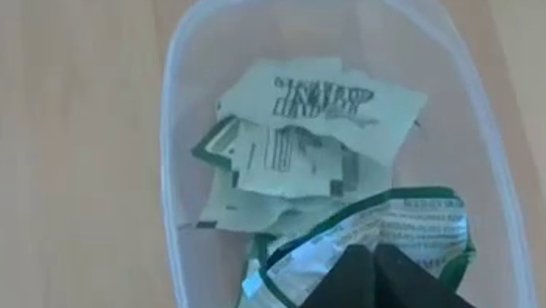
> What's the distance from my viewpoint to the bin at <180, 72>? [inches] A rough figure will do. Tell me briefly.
The bin at <180, 72> is at a depth of 8 inches.
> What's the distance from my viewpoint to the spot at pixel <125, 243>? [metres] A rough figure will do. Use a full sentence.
From the viewpoint of this photo, the spot at pixel <125, 243> is 0.18 metres away.
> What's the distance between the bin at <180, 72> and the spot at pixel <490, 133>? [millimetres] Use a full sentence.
The spot at pixel <490, 133> lies at a distance from the bin at <180, 72> of about 122 millimetres.
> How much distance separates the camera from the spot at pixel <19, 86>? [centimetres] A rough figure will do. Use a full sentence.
The distance from the camera to the spot at pixel <19, 86> is 19 centimetres.
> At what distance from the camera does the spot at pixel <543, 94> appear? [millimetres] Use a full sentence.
Measured from the camera, the spot at pixel <543, 94> is 209 millimetres away.
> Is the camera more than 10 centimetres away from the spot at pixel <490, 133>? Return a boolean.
True
